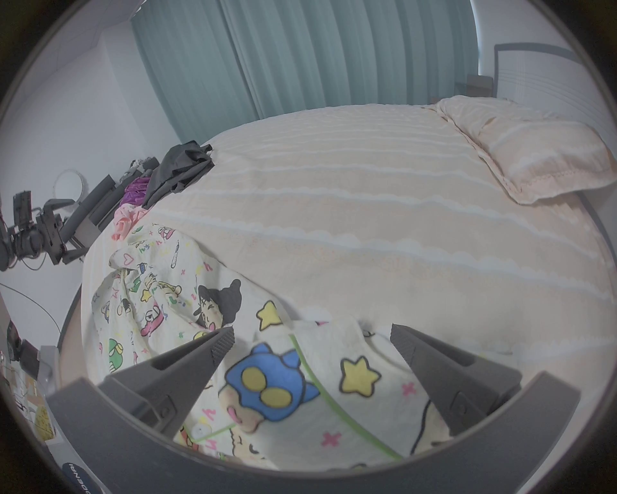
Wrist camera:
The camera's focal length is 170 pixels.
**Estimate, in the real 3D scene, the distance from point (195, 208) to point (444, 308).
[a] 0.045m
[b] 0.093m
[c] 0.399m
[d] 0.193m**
[c]

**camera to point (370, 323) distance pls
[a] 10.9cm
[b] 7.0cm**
[a]

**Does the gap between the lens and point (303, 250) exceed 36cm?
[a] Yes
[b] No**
[b]

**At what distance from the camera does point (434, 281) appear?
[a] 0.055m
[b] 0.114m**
[b]

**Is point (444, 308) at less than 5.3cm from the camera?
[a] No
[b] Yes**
[a]

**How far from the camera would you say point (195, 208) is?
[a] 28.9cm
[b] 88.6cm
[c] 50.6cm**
[a]

